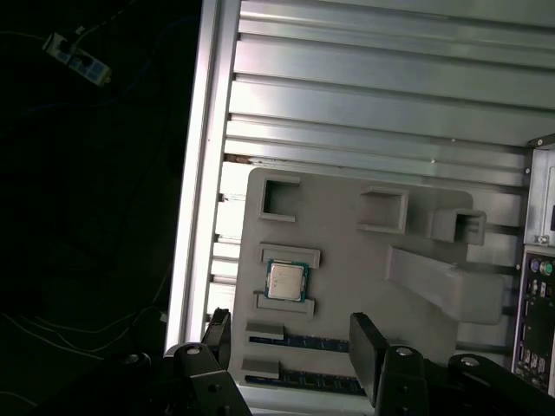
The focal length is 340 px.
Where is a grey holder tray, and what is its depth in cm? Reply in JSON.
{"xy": [347, 247], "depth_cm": 33.0}
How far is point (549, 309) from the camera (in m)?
0.288
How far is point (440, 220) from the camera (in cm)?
31.0
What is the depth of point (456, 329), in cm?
33.1
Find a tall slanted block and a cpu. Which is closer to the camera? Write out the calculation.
Tall slanted block: at (442, 281), depth: about 20.9 cm
Cpu: at (286, 281), depth: about 31.8 cm
Compare the depths: 20.9 < 31.8
Closer: tall slanted block
